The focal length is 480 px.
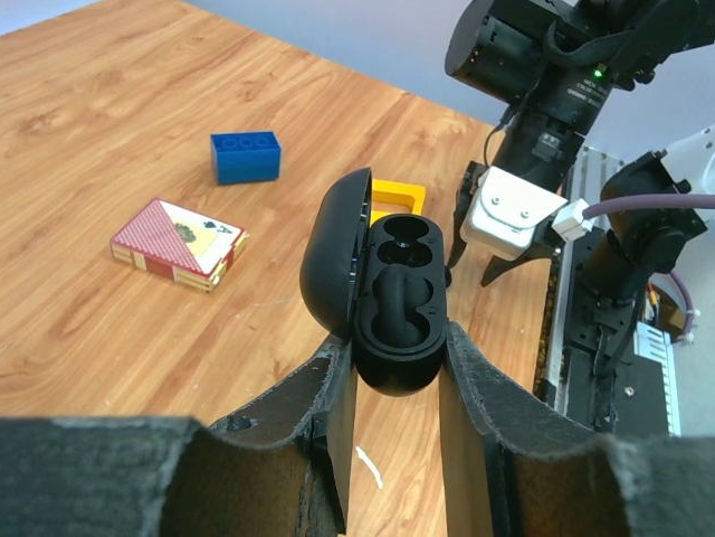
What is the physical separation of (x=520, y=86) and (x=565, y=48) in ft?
0.119

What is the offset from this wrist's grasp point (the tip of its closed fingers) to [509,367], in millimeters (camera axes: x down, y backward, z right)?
(71, -277, 125)

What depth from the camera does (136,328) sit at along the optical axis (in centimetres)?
39.0

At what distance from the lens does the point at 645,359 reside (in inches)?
17.82

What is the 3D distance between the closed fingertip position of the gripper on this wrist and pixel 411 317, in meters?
0.027

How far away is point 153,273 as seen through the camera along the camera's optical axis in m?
0.427

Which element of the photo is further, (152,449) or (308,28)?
(308,28)

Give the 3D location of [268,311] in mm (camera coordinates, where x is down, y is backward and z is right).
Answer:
(37, -422, -75)

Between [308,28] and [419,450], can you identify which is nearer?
[419,450]

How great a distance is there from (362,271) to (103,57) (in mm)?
651

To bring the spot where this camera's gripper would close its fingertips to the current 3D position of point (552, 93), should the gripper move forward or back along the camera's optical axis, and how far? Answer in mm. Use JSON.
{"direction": "forward", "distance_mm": 176}

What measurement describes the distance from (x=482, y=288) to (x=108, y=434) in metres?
0.472

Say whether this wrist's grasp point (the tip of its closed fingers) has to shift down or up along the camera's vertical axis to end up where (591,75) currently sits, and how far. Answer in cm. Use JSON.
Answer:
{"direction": "up", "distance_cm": 14.9}

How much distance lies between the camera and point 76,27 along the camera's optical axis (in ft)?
2.194

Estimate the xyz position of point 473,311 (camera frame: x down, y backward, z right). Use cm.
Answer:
(4.2, -46.1, 11.3)

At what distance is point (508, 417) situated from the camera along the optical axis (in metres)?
0.077

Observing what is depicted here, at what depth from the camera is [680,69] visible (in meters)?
0.614

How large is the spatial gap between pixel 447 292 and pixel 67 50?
552mm

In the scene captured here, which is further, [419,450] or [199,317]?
[199,317]

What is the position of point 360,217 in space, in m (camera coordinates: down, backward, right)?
(-0.013, -0.128, 0.001)

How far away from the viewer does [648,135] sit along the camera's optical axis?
68.4 cm

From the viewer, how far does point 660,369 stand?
449 millimetres

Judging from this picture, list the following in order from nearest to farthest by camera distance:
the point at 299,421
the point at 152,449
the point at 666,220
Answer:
1. the point at 152,449
2. the point at 299,421
3. the point at 666,220

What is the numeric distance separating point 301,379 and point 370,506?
10.71 inches

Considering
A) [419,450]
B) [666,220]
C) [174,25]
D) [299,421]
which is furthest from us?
[174,25]

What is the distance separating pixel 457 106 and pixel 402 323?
71.7 cm

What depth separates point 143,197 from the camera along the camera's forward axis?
19.11 inches
